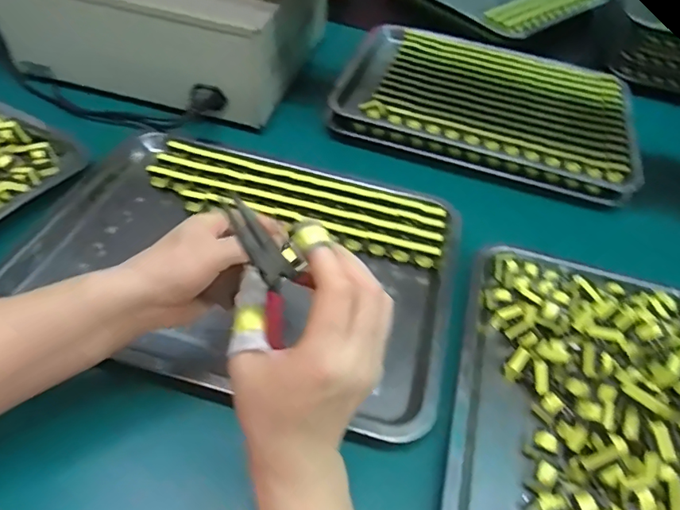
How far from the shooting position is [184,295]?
0.33 meters

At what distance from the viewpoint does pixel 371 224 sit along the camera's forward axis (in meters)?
0.51

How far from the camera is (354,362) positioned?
0.805 ft

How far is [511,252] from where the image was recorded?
510 millimetres

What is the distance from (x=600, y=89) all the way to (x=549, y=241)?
226 mm

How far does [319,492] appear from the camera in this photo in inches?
9.99

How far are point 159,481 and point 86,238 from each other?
0.833 ft

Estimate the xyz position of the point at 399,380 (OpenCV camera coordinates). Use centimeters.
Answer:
(5.0, 10.7, 41.4)

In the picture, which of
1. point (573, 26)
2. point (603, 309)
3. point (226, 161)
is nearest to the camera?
point (603, 309)

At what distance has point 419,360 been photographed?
0.42 metres

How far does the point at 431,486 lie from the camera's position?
14.43 inches

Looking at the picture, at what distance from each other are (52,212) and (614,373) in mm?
525

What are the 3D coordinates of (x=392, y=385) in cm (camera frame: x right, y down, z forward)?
(4.5, 11.0, 41.2)

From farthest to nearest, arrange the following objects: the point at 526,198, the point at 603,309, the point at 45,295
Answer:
the point at 526,198, the point at 603,309, the point at 45,295

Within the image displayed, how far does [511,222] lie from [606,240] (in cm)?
14.2

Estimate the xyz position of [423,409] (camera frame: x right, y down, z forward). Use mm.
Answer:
(65, 120, 379)

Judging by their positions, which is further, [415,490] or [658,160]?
[658,160]

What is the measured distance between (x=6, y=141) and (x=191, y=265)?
345 mm

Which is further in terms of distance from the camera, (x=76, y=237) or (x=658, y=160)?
(x=658, y=160)

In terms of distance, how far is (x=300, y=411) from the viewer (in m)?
0.24

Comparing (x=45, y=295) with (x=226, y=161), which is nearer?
(x=45, y=295)

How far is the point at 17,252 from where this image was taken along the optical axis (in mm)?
447

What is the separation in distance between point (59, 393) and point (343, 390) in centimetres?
24.5
